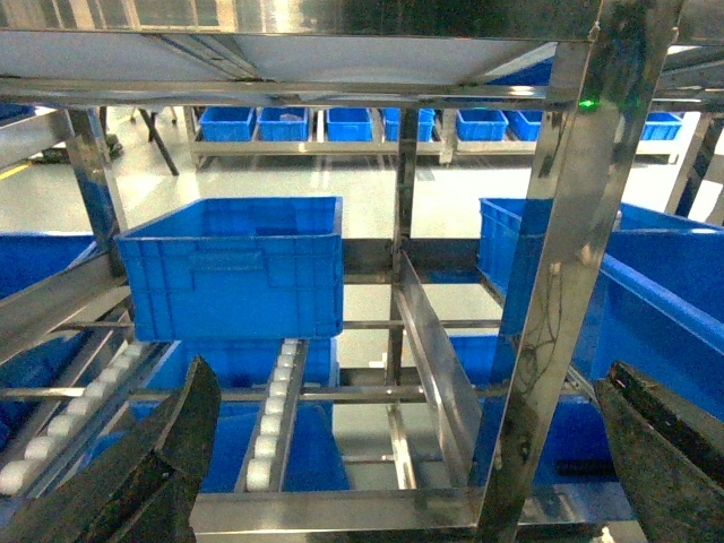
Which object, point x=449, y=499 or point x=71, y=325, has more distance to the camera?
point x=71, y=325
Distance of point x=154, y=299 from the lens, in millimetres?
659
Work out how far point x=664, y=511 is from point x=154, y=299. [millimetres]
685
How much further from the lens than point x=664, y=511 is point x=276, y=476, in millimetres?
373
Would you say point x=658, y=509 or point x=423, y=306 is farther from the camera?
point x=423, y=306
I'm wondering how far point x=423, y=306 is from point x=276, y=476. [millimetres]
396
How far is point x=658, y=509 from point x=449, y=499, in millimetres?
374
